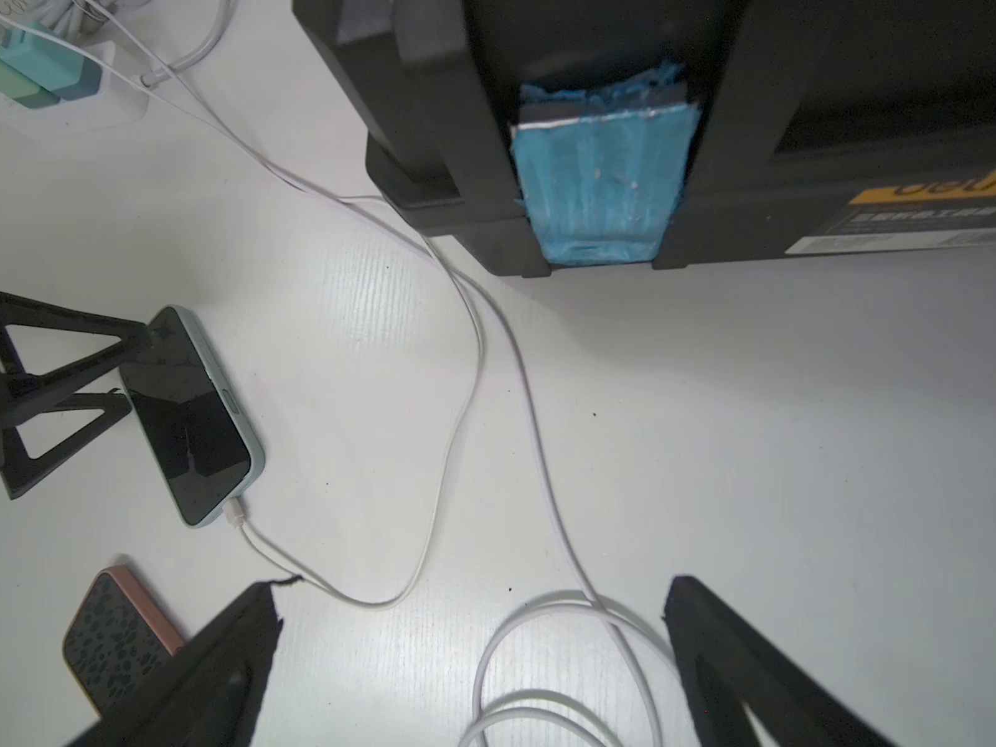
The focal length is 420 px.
Input: What is the fingertip distance to the orange case @ (117,640) in centimetres? Leave out the unit.
Output: 34.2
